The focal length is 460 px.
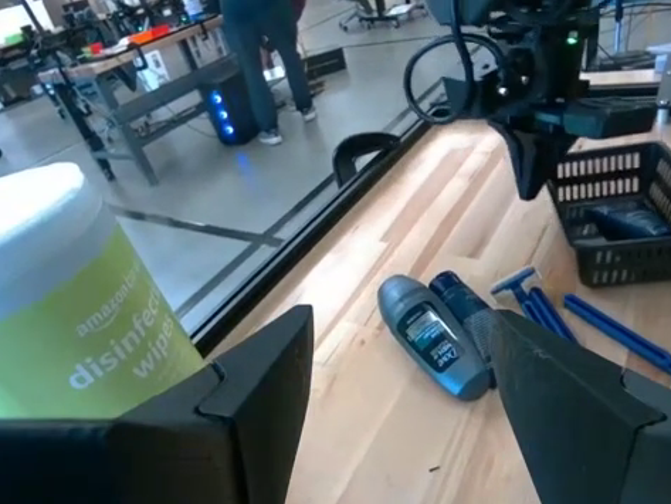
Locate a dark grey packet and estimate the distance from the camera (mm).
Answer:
(623, 222), 374 mm

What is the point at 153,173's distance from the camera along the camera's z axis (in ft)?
11.213

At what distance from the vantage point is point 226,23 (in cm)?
302.3

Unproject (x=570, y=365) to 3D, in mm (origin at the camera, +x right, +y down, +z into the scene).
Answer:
(39, 19, 73)

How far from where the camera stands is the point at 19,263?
0.191m

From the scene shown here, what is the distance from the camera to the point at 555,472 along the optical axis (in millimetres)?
76

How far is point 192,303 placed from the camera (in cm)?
195.1

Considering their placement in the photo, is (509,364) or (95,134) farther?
(95,134)

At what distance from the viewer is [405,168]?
0.623 m

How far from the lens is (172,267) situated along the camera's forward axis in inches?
88.26

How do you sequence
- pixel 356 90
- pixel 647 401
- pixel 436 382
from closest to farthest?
pixel 647 401, pixel 436 382, pixel 356 90

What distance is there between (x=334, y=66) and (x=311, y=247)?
428.5 centimetres

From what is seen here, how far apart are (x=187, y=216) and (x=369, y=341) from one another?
8.178ft

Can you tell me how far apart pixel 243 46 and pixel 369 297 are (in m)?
3.060

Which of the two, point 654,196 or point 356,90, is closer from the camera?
point 654,196

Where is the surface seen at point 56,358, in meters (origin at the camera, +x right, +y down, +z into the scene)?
(-0.122, 0.047, 0.207)

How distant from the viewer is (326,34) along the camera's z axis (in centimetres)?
506.6

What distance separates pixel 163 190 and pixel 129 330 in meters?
3.098
